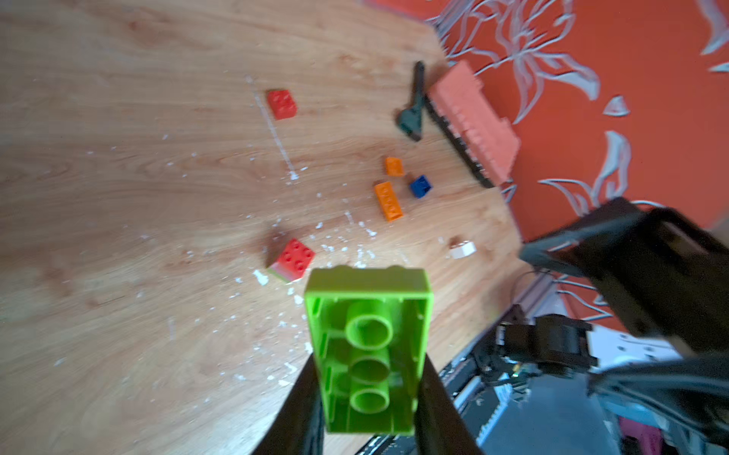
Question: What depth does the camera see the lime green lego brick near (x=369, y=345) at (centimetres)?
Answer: About 6.8 centimetres

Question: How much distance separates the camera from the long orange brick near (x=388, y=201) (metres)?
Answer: About 0.443 metres

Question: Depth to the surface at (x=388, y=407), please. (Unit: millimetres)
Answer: About 82 millimetres

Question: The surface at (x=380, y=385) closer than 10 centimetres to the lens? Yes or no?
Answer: Yes

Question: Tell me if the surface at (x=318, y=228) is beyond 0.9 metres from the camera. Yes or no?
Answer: No

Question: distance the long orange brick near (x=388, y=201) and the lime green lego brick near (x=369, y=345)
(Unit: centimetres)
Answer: About 38.1 centimetres

